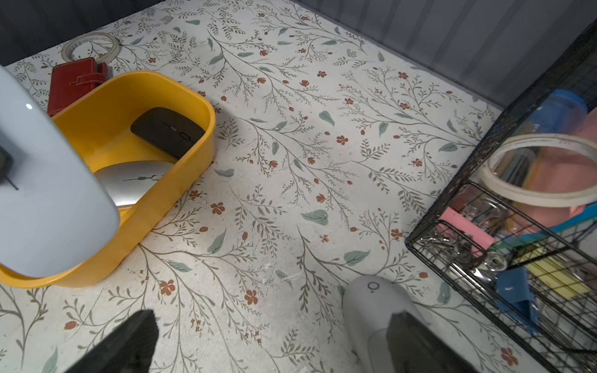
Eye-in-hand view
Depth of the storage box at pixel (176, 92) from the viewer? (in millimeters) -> ~306 mm
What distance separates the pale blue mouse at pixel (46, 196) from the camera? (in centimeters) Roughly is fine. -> ~12 cm
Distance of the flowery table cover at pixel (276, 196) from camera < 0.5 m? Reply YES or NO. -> YES
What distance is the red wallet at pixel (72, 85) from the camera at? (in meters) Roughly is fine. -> ~0.34 m
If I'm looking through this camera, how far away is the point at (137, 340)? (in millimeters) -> ~76 mm
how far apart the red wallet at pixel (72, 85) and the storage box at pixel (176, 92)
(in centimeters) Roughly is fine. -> ~19 cm
